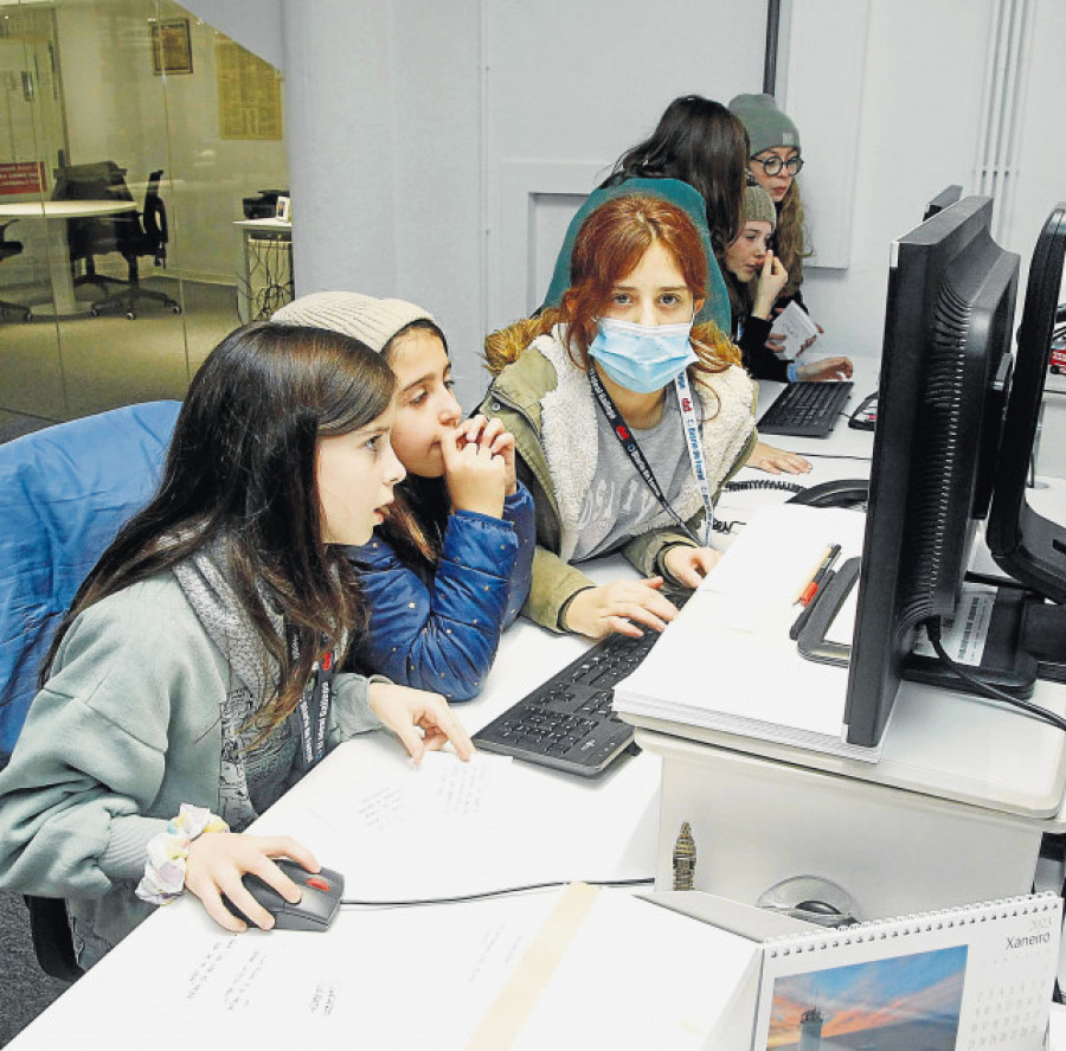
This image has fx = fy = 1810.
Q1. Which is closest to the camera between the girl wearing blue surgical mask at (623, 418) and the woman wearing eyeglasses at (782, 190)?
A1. the girl wearing blue surgical mask

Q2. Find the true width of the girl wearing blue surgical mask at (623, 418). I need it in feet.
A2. roughly 1.1 feet

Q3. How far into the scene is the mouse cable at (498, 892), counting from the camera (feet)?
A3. roughly 4.9 feet

